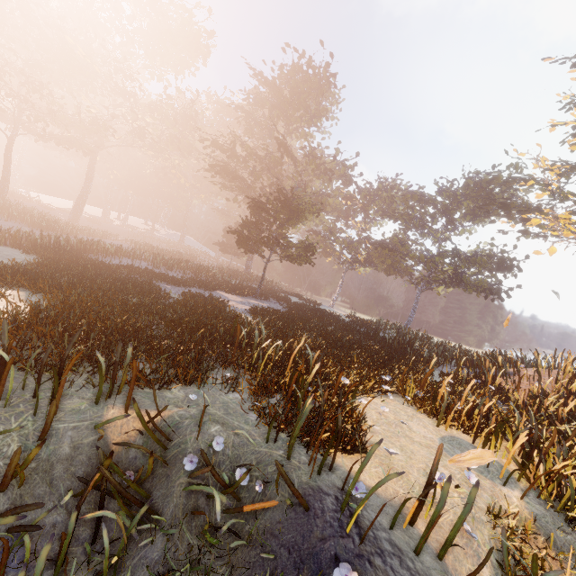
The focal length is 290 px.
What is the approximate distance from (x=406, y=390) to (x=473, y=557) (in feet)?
19.6

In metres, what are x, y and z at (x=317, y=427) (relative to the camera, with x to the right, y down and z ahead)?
(0.50, 2.37, 4.88)

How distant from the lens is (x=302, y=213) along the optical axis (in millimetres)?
22266

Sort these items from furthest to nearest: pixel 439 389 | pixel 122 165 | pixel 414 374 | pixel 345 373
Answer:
pixel 122 165 > pixel 414 374 > pixel 439 389 > pixel 345 373

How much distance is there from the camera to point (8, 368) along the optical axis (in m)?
3.84

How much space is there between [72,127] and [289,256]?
36.2m

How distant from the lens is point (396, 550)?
356cm

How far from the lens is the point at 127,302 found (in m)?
9.89

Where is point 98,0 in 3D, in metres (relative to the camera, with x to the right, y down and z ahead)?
(-23.41, -35.54, 35.59)

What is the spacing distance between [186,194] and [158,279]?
6153 cm

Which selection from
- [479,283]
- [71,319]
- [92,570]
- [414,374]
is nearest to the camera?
[92,570]

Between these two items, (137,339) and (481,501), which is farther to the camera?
(137,339)

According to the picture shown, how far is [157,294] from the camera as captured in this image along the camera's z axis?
1255cm

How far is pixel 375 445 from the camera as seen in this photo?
3.92 meters

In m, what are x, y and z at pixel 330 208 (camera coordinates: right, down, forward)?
(6.31, -11.76, 42.53)

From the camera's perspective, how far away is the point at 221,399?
231 inches

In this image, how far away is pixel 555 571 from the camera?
3.76m

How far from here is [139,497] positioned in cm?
405

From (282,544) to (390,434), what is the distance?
11.8ft

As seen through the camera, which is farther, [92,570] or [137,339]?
[137,339]

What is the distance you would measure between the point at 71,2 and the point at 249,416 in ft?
172

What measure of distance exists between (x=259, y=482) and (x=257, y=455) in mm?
532

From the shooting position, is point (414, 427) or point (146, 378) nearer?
point (146, 378)
